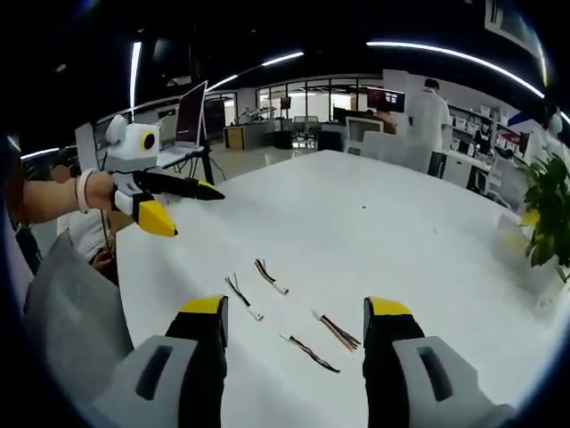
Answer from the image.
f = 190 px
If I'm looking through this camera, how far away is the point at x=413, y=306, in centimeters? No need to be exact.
About 23 centimeters.

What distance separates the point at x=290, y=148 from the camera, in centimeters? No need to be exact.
About 442 centimeters.

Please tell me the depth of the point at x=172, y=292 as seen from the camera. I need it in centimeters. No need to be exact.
About 26 centimeters.

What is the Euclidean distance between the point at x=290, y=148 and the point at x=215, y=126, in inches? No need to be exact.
About 110 inches.

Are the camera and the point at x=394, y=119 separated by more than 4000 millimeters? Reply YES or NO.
NO.

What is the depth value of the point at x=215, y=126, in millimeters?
About 5146 millimeters.

